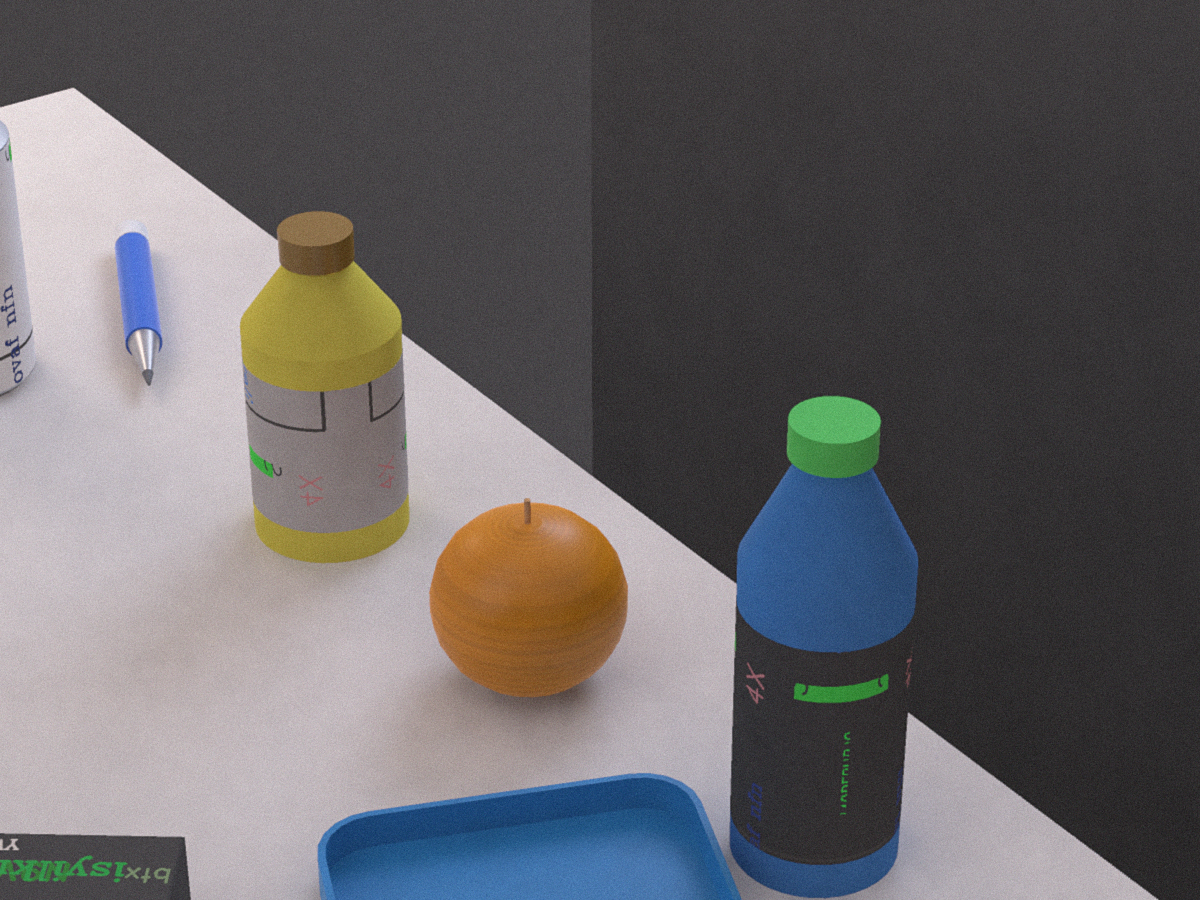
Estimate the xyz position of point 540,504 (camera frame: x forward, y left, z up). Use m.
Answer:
(1.097, 0.023, -0.021)

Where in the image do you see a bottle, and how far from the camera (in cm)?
(822, 664), 95.1 cm

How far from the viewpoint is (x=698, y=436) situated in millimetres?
1841

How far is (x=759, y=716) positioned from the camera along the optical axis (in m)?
0.974

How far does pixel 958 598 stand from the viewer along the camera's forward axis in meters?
1.662

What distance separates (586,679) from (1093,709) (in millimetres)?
554

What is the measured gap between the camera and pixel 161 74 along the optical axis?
306.2 centimetres

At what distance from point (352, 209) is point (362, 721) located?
1741mm

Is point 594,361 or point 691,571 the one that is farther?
point 594,361

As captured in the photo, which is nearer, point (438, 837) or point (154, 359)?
point (438, 837)

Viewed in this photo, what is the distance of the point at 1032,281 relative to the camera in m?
1.518

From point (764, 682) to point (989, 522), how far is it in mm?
671

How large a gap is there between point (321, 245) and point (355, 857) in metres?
0.250

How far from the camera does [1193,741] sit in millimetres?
1527

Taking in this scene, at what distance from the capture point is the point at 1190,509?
57.91 inches

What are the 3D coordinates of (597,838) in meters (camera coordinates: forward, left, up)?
(1.027, 0.001, -0.139)

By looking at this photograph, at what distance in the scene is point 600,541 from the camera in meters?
1.086

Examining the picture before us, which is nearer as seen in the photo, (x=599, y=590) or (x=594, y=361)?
(x=599, y=590)
